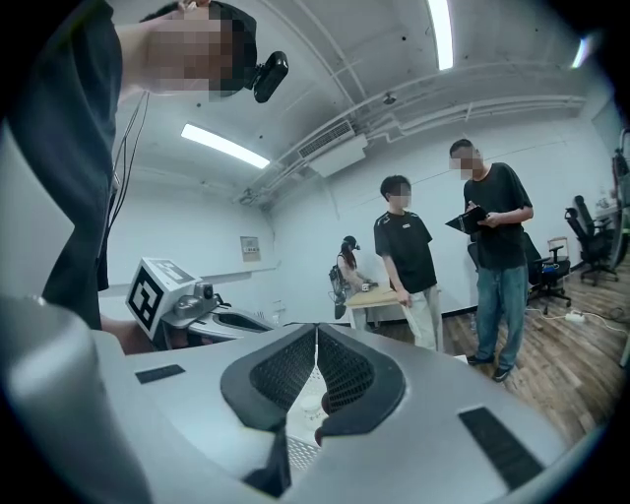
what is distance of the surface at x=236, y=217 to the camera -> 3.0 meters
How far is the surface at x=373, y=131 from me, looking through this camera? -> 1.8 meters
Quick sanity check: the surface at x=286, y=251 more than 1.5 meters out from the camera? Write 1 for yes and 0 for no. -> 1
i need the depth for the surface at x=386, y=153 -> 2.2 meters
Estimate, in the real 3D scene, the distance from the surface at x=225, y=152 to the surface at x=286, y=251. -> 2.3 meters
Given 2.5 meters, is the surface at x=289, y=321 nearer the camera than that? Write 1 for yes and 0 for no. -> 0
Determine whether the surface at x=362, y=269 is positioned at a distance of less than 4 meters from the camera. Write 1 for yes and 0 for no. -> 1
